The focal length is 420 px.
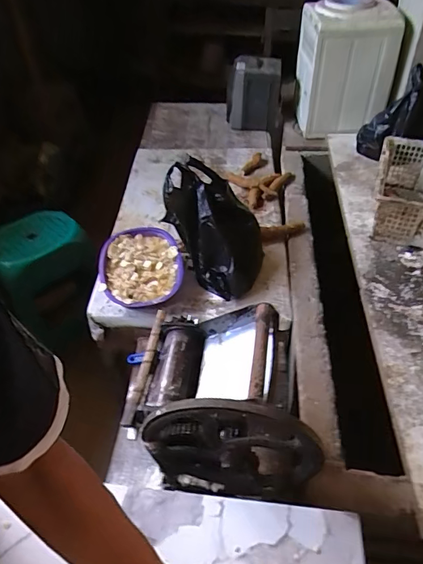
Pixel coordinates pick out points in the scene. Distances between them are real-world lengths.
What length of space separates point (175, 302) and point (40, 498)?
2.522 ft

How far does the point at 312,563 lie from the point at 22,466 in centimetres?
36.7

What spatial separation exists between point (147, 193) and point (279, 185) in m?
0.47

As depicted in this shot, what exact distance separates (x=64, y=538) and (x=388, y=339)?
0.83 meters

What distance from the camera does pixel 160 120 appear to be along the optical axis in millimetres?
1914

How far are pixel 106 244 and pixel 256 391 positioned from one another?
774mm

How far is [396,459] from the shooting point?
918 millimetres

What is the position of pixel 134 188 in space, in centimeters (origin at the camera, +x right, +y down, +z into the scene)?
(-28.1, -34.4, 154.2)

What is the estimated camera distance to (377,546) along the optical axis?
83.9 centimetres

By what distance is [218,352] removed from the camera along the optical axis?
72.2 centimetres

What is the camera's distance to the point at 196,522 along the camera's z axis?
0.54 m

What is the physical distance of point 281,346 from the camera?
1.02m

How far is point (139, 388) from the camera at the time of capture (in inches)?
27.02

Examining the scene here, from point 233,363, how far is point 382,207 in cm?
72.4

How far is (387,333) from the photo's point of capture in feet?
3.31

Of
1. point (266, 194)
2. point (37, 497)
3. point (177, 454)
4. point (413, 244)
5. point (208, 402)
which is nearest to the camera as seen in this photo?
point (37, 497)

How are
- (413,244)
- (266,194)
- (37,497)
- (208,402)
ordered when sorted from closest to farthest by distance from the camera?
(37,497), (208,402), (413,244), (266,194)

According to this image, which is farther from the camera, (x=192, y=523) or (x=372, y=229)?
(x=372, y=229)

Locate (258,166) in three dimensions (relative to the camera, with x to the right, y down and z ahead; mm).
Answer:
(179, -436, 1593)

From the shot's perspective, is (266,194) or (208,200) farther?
(266,194)

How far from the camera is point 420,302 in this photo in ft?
3.54

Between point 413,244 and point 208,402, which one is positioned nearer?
point 208,402

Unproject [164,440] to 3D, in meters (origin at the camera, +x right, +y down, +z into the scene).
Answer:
(-0.072, 0.239, 0.636)
